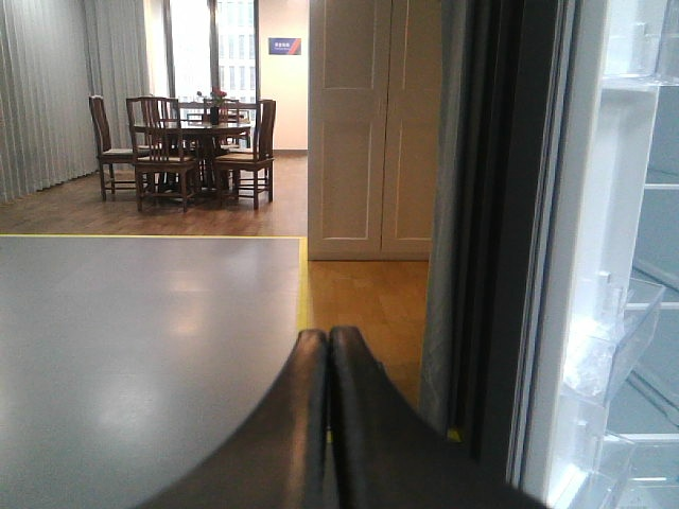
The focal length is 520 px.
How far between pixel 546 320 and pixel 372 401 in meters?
0.602

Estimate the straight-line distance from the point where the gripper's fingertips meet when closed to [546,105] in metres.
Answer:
0.529

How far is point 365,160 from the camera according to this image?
334.1 centimetres

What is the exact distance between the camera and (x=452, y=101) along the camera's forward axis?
4.479 ft

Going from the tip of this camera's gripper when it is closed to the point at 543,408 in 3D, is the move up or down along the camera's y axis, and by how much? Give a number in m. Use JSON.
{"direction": "down", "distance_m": 0.187}

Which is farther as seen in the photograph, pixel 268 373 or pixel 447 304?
pixel 268 373

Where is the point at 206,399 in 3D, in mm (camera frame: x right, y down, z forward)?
(-432, 594, 1870)

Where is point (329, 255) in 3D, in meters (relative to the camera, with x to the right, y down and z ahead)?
(0.010, 0.152, 3.502)

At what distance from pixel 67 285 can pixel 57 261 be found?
20.08 inches

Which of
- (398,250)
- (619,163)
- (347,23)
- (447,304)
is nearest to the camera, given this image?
(619,163)

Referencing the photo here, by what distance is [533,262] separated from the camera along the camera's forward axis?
2.006 ft

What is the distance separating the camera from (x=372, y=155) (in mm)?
3329

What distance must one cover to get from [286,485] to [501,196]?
60.0 centimetres

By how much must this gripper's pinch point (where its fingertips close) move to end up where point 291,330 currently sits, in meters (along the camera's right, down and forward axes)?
(-0.170, 0.424, 2.303)

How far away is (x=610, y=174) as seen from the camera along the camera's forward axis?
2.520 ft

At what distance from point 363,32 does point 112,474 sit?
2.625 meters

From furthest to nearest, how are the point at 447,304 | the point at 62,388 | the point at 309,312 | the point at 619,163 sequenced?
the point at 309,312 > the point at 62,388 > the point at 447,304 > the point at 619,163

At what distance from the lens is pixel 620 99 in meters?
0.713

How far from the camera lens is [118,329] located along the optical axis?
2.432m

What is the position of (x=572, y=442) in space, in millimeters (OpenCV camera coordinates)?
(403, 347, 871)

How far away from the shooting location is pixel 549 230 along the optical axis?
0.604 meters

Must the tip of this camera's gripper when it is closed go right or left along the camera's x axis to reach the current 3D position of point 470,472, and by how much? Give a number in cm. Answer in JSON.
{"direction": "right", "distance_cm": 1.7}

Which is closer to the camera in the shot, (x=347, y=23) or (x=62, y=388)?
(x=62, y=388)

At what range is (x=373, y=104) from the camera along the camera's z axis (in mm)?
3243

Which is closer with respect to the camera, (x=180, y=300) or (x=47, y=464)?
(x=47, y=464)

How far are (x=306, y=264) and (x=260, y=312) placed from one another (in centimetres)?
80.3

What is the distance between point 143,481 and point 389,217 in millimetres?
2321
